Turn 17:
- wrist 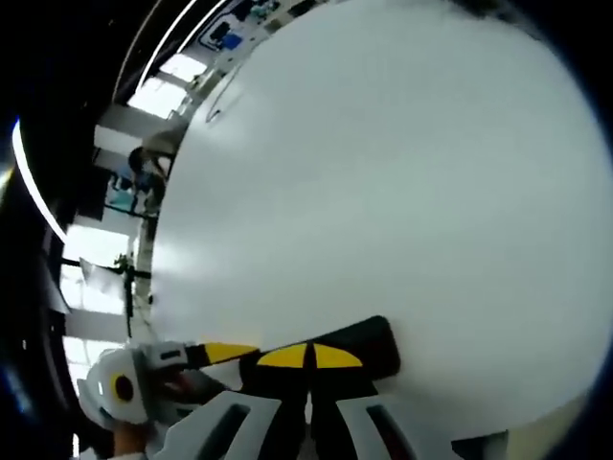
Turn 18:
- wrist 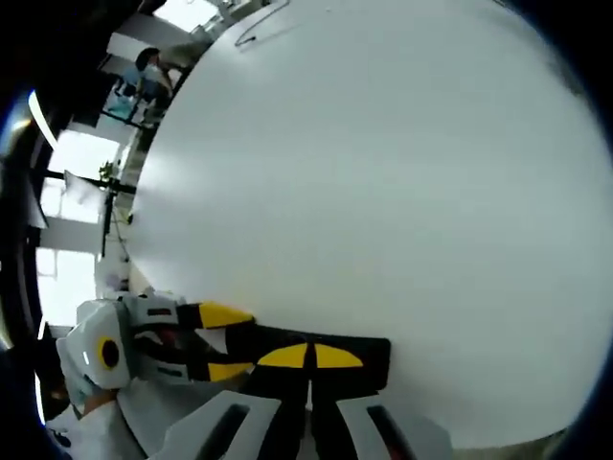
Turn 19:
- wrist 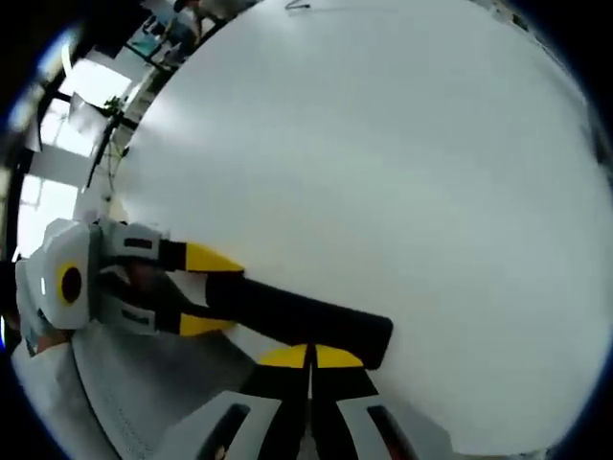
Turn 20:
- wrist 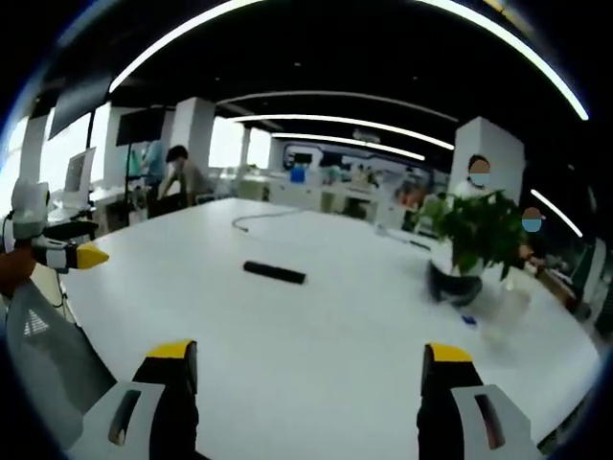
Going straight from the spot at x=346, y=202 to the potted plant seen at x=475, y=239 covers 294.5 centimetres.
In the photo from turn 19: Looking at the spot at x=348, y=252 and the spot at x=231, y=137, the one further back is the spot at x=231, y=137.
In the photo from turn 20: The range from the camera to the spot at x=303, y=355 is 26.7 centimetres.
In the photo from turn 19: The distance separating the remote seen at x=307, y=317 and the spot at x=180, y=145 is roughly 29.9 centimetres.
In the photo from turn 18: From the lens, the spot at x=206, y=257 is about 22.4 centimetres away.
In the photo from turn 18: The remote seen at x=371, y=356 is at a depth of 11.0 centimetres.
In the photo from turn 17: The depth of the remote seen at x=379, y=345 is 9.8 centimetres.
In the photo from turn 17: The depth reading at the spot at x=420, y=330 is 9.7 centimetres.
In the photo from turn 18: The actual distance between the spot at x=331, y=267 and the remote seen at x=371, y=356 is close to 7.0 centimetres.
